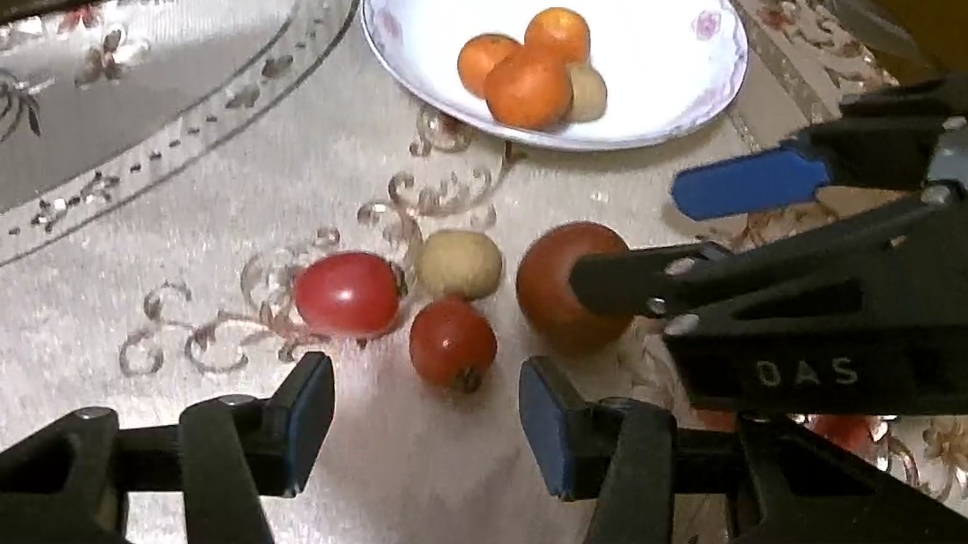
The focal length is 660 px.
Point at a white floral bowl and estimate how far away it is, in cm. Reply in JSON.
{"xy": [669, 40], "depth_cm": 30.5}
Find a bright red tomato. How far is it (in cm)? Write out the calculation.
Location: (345, 295)
Opposite edges: (294, 295), (401, 295)
Apparent size = 401 - 294 = 107 px
Actual size ~ 3.5 cm
Depth = focal length * actual size / apparent size = 660 * 3.5 / 107 = 21.6 cm
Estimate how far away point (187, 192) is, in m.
0.257
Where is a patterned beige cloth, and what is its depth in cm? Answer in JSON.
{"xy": [115, 191], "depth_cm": 25.6}
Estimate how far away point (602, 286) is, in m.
0.179
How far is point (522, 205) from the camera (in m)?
0.257
